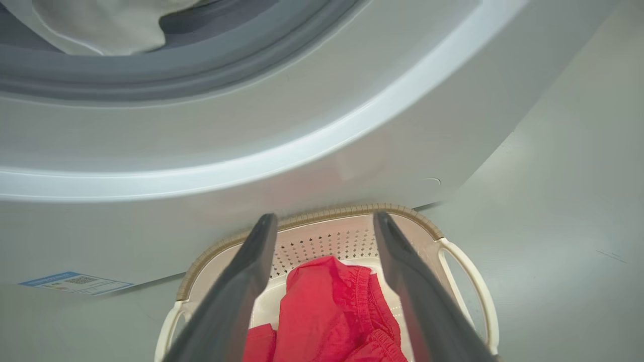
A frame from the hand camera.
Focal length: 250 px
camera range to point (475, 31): 5.9 in
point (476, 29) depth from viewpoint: 5.8 in
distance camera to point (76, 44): 5.2 in
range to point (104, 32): 5.1 in
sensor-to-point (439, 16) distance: 5.9 in
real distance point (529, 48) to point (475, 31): 2.0 in
